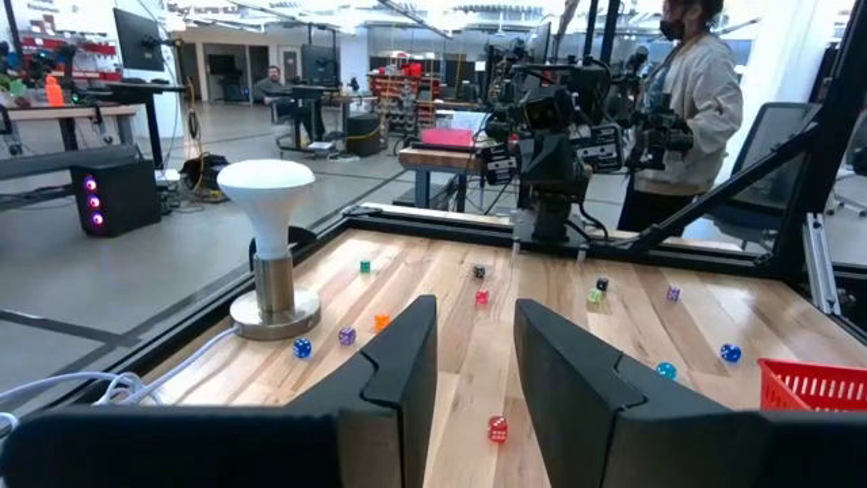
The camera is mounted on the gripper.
To line the red die seen at (497,426) up horizontally with the blue die seen at (302,347) in the image, which way should it slide, right or left?
Answer: Left.
After a horizontal flip (left swapped with right), which half of the image would the part of the basket seen at (832,387) be in, left or right?
Answer: Left.
Suppose the basket seen at (832,387) gets bumped rightward in the photo. Does that move it toward the centre?
Answer: No.
